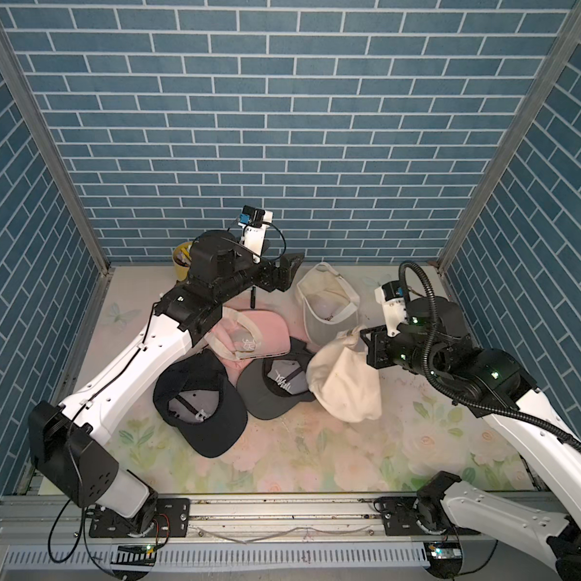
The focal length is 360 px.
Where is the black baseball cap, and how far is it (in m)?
(228, 412), 0.879 m
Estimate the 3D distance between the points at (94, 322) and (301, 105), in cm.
85.5
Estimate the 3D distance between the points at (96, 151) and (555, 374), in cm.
124.6
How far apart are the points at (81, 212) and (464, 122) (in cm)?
109.1
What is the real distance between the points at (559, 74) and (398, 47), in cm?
36.9
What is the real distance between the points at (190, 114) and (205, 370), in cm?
64.4
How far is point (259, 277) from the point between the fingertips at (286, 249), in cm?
10.7
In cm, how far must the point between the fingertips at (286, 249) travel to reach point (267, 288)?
10.9
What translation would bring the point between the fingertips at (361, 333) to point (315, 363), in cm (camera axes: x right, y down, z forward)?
-8.1, 7.2, 7.1
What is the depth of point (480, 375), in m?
0.450
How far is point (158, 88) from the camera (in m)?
0.834
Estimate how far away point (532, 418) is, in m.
0.417
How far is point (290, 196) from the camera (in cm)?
106.1
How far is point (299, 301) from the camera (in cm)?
102.7
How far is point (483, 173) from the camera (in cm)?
101.2
